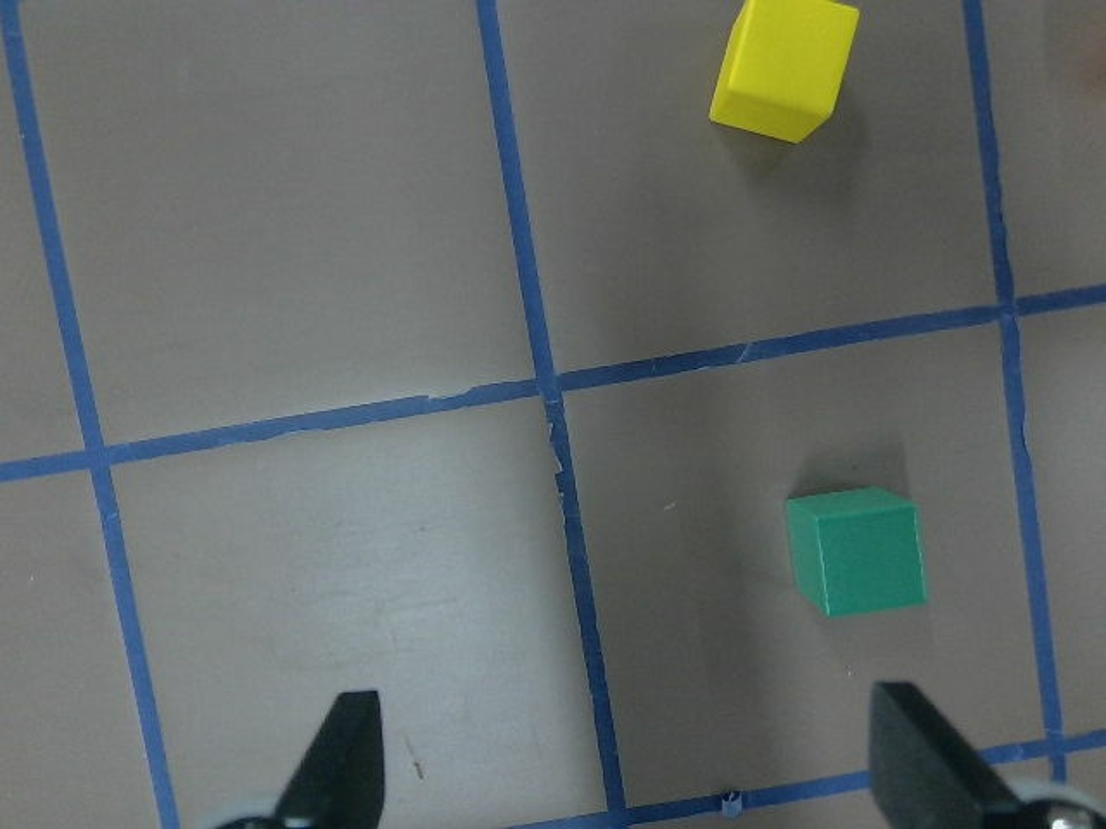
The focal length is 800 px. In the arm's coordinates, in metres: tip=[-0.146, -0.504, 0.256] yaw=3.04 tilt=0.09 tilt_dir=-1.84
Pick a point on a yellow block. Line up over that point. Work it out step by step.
Yellow block: at (788, 47)
Where the gripper would land: (578, 514)
Offset right in the picture ≈ 0.096 m
Offset up in the picture ≈ 0.216 m
Picture right, in the arm's axes = (cos(yaw), sin(yaw)) = (cos(3.04), sin(3.04)) = (-0.995, 0.101)
Picture up, in the arm's axes = (-sin(yaw), cos(yaw)) = (-0.101, -0.995)
Move = offset right × picture right + offset up × picture up = 0.096 × (-0.995, 0.101) + 0.216 × (-0.101, -0.995) = (-0.117, -0.205) m
New position = tip + move = (-0.146, -0.504) + (-0.117, -0.205) = (-0.263, -0.709) m
Distance to move = √((-0.117)² + (-0.205)²) = 0.236 m
Lined up to begin with (within 0.02 m)? 0.236 ≥ 0.02, so no
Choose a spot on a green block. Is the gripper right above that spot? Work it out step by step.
Green block: at (858, 562)
Where the gripper would land: (578, 514)
Offset right in the picture ≈ 0.127 m
Offset up in the picture ≈ -0.016 m
Picture right, in the arm's axes = (cos(yaw), sin(yaw)) = (cos(3.04), sin(3.04)) = (-0.995, 0.101)
Picture up, in the arm's axes = (-sin(yaw), cos(yaw)) = (-0.101, -0.995)
Move = offset right × picture right + offset up × picture up = 0.127 × (-0.995, 0.101) + (-0.016) × (-0.101, -0.995) = (-0.125, 0.029) m
New position = tip + move = (-0.146, -0.504) + (-0.125, 0.029) = (-0.271, -0.475) m
Distance to move = √((-0.125)² + 0.029²) = 0.128 m
Lined up (within 0.02 m)? 0.128 ≥ 0.02, so no
